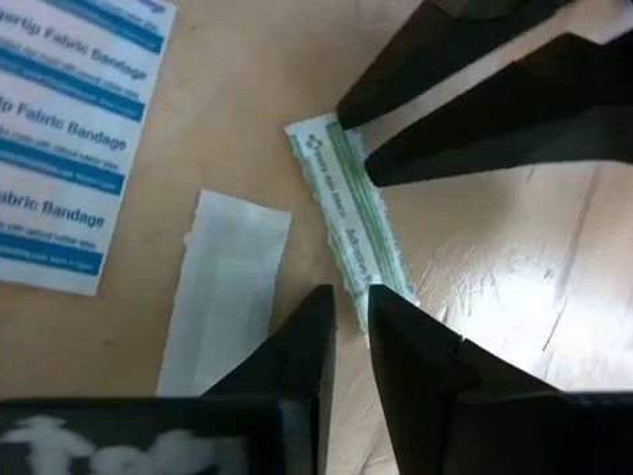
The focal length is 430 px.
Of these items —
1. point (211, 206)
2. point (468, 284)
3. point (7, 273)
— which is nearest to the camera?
point (7, 273)

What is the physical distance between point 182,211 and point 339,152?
45 millimetres

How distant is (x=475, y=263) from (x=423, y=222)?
0.027 meters

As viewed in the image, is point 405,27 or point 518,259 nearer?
point 405,27

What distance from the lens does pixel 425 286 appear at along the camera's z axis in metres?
0.128

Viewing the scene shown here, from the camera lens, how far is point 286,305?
0.103 metres

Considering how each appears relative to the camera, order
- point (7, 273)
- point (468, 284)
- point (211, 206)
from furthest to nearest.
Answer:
point (468, 284) > point (211, 206) > point (7, 273)

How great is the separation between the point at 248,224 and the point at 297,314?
25mm

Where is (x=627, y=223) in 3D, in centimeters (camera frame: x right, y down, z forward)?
(15.1, -0.7, 20.6)

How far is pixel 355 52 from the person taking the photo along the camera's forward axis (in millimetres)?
119

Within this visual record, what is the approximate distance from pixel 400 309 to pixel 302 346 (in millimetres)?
27

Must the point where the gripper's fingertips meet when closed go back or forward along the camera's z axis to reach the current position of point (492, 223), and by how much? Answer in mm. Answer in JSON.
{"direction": "forward", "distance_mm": 39}

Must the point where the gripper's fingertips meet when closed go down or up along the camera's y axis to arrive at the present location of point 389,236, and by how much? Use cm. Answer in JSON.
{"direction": "up", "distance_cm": 1.8}

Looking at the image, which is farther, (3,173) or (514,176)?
(514,176)

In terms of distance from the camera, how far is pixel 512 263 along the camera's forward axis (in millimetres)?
153

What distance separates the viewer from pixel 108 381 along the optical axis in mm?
81

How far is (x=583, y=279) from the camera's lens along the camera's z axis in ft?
0.591

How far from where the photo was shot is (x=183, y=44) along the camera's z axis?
0.303ft

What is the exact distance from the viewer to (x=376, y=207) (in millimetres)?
119

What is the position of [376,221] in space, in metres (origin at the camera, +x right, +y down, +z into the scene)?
(0.017, -0.005, 0.119)

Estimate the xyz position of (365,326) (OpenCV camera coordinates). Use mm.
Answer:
(13, 24, 115)

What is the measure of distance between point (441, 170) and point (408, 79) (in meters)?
0.026

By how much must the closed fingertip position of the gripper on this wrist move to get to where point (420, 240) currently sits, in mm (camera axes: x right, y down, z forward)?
(20, -17, 19)

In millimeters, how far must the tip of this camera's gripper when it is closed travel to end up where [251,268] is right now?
30

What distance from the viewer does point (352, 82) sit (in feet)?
0.386

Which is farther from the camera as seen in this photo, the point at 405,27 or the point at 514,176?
the point at 514,176

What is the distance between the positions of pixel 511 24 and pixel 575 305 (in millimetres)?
132
